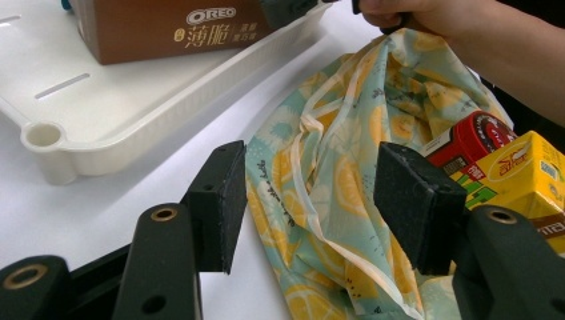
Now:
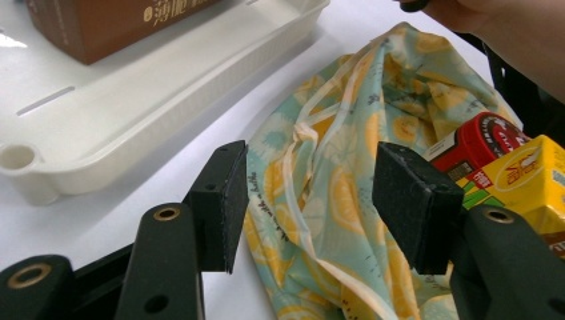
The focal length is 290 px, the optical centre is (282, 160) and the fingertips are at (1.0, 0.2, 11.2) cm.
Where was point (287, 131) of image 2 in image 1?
[293, 123]
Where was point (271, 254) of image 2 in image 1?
[279, 236]
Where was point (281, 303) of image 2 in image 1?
[289, 282]
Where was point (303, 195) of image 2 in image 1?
[307, 184]
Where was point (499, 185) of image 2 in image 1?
[491, 177]
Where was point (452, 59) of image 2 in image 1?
[447, 58]
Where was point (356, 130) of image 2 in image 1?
[360, 122]
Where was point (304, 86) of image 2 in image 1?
[308, 81]
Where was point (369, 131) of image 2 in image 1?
[373, 122]
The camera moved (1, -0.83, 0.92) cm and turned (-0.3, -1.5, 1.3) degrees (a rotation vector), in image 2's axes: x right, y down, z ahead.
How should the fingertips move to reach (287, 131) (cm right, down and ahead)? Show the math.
Match in image 1: (293, 123)
Lens distortion: small
Corrected for the turn = (293, 123) rotated by (0.3, 1.5, -1.3) degrees = (300, 121)
Disparity in x = 300 - 287 = 13 px
Pixels from centre = 300 - 282 = 18 px
Depth = (focal length · move right - pixels from centre · move ahead) / disparity = (290 · 1 - 18 · 0.92) / 13 = (290 - 16.56) / 13 = 273.44 / 13 = 21.0 cm
Right of the camera = (x - centre x) · depth / focal length = (287 - 282) · 21.0 / 290 = 0.4 cm
Down from the camera = (y - centre y) · depth / focal length = (131 - 160) · 21.0 / 290 = -2.1 cm
From the fingertips = (right, down, depth) - fingertips = (0.4, -2.1, 21.0) - (1.0, 0.2, 11.2) = (-0.6, -2.3, 9.8) cm
Between the fingers? no
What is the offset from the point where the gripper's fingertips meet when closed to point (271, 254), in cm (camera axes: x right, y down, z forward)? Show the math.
Match in image 1: (279, 236)
Lens distortion: small
Corrected for the turn = (279, 236) rotated by (0.3, 1.5, -1.3) degrees = (288, 234)
Disparity in y = 234 - 254 = -20 px
Pixels from centre = 234 - 160 = 74 px
Depth = (focal length · move down - pixels from centre · move ahead) / disparity = (290 · (-0.83) - 74 · 0.92) / (-20) = (-240.7 - 68.08) / (-20) = -308.78 / (-20) = 15.4 cm
Right of the camera = (x - centre x) · depth / focal length = (271 - 282) · 15.4 / 290 = -0.6 cm
Down from the camera = (y - centre y) · depth / focal length = (254 - 160) · 15.4 / 290 = 5.0 cm
From the fingertips = (right, down, depth) - fingertips = (-0.6, 5.0, 15.4) - (1.0, 0.2, 11.2) = (-1.6, 4.8, 4.2) cm
Between the fingers? no
